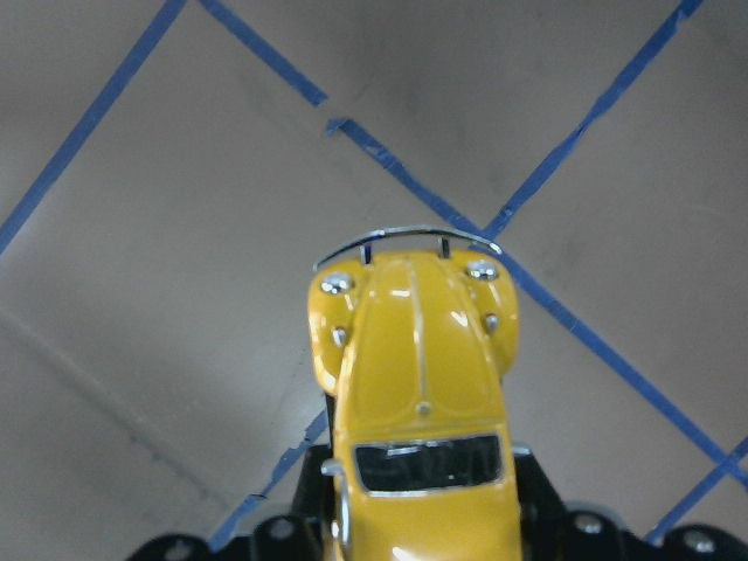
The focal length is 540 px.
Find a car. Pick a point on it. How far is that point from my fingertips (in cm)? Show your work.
Where the fingertips would meet: at (417, 479), depth ≈ 16.0 cm
Car: at (414, 327), depth ≈ 11.7 cm
Forward = object depth - fingertip depth = 11.7 - 16.0 = -4.3 cm
Right of the fingertips ≈ -0.4 cm
Down from the fingertips ≈ -4.9 cm
Distance = √(forward² + right² + down²) = √((-4.3)² + (-0.4)² + (-4.9)²) = 6.5 cm
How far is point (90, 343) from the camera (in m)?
0.36
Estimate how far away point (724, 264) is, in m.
0.35
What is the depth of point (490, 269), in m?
0.13
